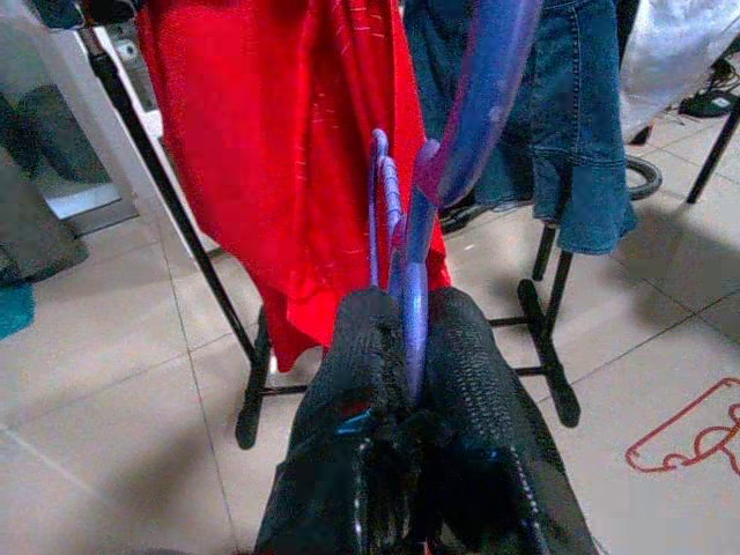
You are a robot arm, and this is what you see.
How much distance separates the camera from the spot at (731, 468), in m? 0.780 m from the camera.
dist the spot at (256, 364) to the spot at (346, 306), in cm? About 102.6 cm apart.
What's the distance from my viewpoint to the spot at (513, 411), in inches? 2.4 in from the camera.
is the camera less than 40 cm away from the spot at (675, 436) no
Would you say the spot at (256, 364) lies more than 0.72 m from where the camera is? yes
